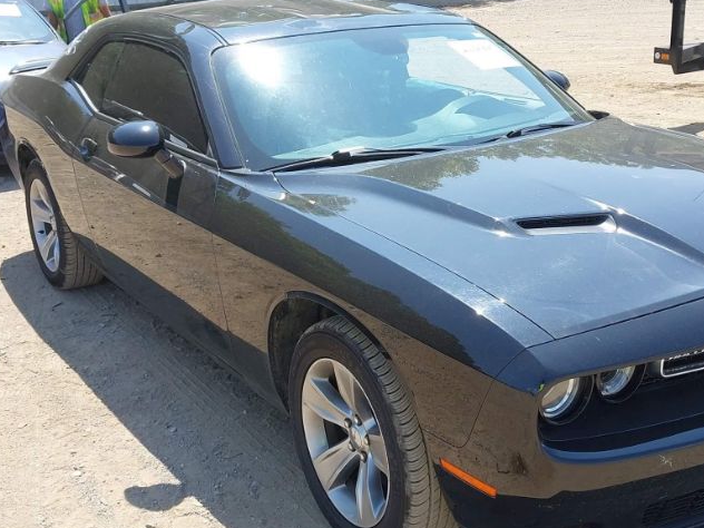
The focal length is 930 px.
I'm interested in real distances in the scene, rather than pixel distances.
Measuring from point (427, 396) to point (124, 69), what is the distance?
264cm

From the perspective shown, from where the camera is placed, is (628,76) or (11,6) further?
(628,76)

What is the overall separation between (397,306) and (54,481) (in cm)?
179

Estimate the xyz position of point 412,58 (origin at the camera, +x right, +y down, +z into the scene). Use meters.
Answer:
(0.26, -0.88, 3.96)

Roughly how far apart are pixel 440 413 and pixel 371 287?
420 mm

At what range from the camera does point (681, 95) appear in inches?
418

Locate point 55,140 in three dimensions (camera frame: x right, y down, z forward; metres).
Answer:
(-1.52, -0.63, 4.87)

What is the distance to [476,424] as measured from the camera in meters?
2.29

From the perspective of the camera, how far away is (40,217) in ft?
18.0

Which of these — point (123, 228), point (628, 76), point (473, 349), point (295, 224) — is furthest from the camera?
point (628, 76)

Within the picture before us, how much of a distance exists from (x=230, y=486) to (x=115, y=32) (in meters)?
2.39

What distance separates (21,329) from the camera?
5033mm

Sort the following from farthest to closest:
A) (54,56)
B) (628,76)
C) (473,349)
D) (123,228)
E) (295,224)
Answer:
(628,76) > (54,56) > (123,228) > (295,224) > (473,349)

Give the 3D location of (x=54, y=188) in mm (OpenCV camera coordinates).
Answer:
(-1586, -400, 5046)

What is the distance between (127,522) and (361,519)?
3.00 ft

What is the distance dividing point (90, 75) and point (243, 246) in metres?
2.03

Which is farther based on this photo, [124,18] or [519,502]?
[124,18]

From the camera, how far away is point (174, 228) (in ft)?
12.1

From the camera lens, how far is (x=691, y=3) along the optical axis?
69.3 ft

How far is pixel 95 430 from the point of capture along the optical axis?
3.93 meters

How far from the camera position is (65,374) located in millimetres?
4475

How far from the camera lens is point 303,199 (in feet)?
10.2

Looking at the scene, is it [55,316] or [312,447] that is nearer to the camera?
[312,447]
